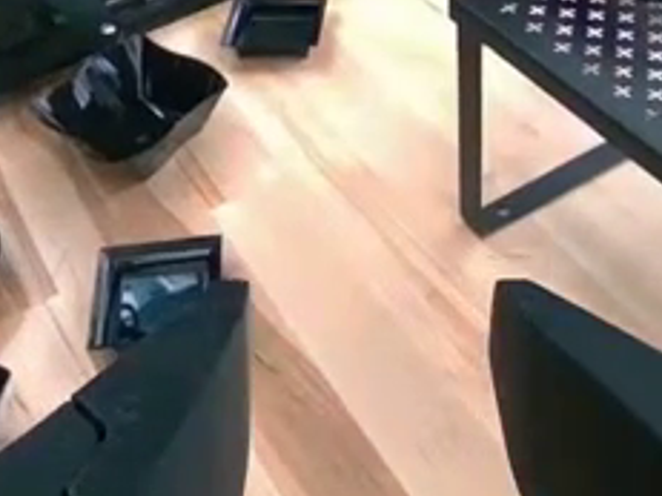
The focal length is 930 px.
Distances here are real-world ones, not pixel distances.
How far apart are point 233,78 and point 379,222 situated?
15.4cm

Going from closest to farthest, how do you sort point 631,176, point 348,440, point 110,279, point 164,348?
point 164,348, point 348,440, point 110,279, point 631,176

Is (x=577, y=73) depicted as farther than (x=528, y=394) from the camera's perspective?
Yes

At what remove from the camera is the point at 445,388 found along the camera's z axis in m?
0.419

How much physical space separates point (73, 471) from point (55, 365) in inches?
15.63

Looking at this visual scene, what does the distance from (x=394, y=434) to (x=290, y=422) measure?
0.045 m

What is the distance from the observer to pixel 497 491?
38.6 cm

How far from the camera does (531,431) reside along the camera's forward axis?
3.69 inches

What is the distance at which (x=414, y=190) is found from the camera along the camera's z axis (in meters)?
0.497

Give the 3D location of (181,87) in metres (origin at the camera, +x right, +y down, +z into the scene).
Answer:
(-0.087, -0.094, 0.532)

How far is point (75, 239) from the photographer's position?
0.496 metres

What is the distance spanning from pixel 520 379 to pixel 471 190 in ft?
1.199

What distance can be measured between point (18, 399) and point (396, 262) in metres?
0.191

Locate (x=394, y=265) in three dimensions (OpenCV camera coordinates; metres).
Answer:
(0.031, 0.008, 0.466)

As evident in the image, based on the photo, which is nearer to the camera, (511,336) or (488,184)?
(511,336)

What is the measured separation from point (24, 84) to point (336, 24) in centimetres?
20.6

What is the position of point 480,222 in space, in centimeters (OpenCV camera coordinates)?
(7.5, -1.4, 47.6)

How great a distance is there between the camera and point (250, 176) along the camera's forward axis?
516 mm

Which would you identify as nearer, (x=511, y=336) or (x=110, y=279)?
(x=511, y=336)

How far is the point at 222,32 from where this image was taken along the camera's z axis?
606mm

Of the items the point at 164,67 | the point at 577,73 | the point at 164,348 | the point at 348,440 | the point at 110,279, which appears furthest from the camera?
the point at 164,67

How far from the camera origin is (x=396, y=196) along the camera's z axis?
497 mm

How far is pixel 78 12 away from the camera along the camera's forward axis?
0.585 metres
